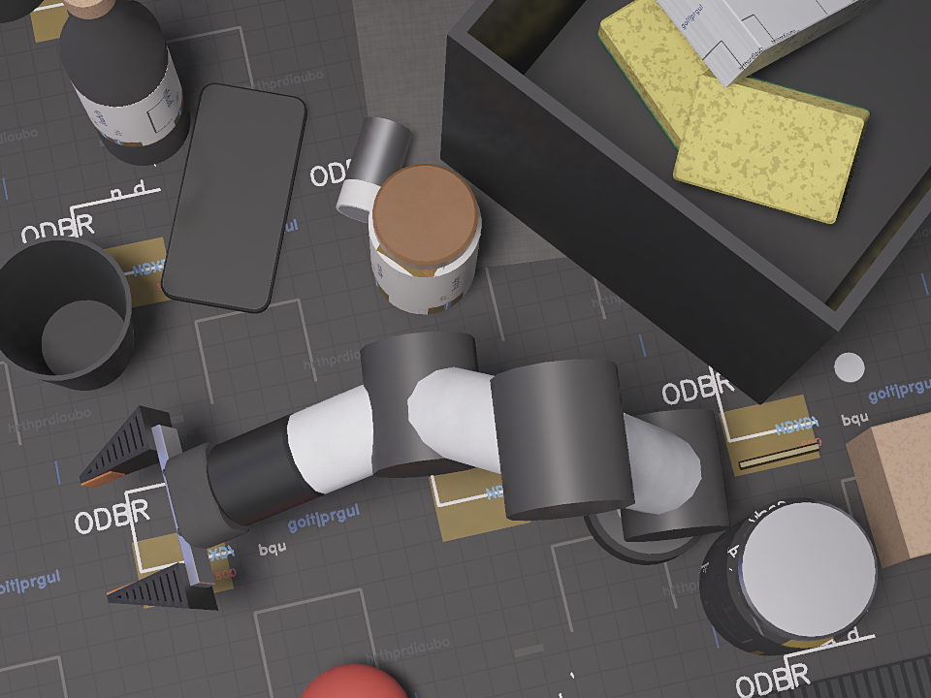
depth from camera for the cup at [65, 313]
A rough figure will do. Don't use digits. One hundred eighteen centimetres
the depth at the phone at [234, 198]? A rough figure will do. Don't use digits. One hundred twenty centimetres
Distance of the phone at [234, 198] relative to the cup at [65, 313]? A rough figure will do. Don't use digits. Thirteen centimetres
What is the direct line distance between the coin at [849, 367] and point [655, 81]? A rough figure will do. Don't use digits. Twenty-two centimetres
